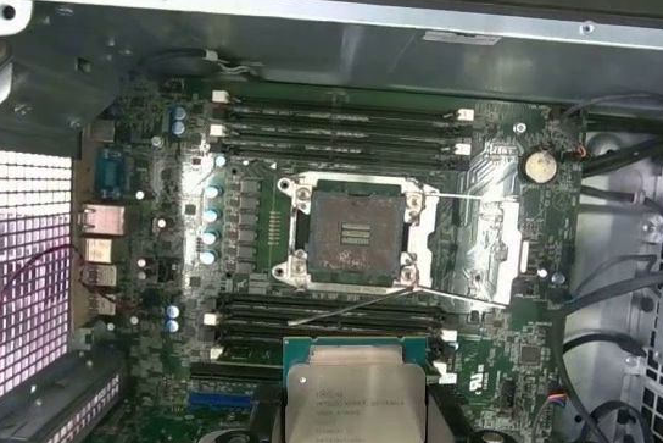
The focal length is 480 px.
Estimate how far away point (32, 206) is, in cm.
23.4
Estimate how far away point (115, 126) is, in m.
0.284
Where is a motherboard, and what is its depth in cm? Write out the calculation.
Location: (288, 210)
Opposite edges: (85, 266), (569, 272)
Size in the image = sqrt((569 - 85)^2 + (272 - 266)^2) = 484 px
Real size: about 30.8 cm
Depth = focal length * real size / size in the image = 480 * 30.8 / 484 = 30.5 cm
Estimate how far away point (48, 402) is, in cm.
24.1
